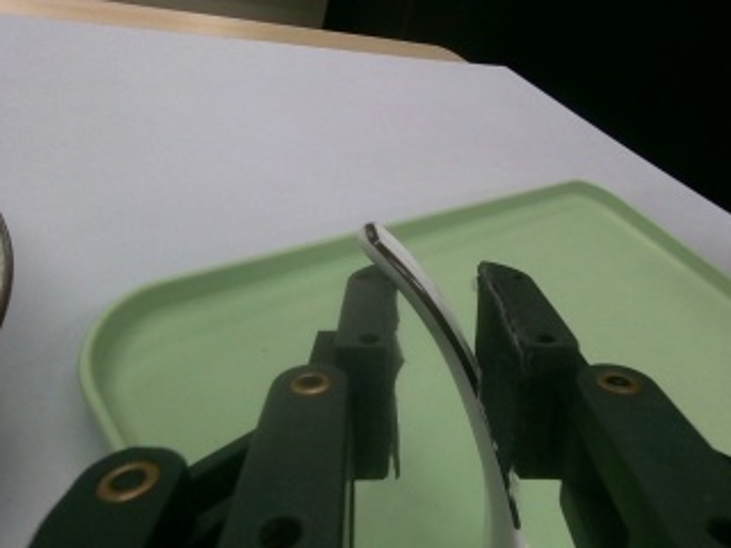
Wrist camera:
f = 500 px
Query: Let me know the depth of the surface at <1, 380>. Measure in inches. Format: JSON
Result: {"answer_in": 5.5}
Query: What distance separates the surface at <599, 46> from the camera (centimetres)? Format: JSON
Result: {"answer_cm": 112.4}
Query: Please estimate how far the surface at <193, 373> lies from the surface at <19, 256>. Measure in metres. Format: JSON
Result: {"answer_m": 0.073}
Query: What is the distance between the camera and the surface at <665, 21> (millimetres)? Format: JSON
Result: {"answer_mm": 1021}
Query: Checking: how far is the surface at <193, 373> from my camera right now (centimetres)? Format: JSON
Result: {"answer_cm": 15.6}
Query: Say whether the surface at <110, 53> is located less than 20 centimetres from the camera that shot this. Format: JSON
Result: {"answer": false}
